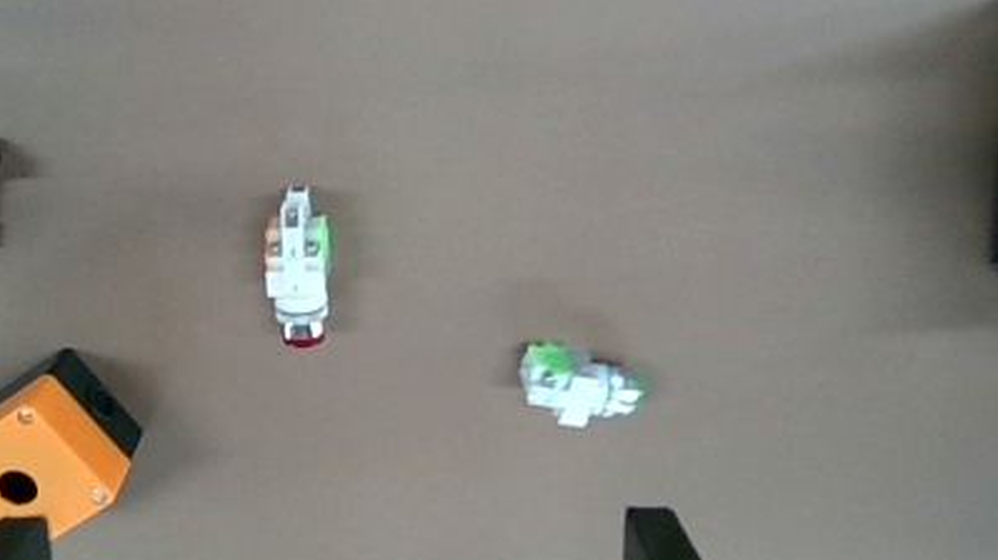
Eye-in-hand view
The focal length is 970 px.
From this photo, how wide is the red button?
32 mm.
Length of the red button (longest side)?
84 mm.
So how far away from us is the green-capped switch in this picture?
513 mm.
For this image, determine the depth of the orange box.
489 mm.
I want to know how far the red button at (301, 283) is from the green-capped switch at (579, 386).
157 mm.
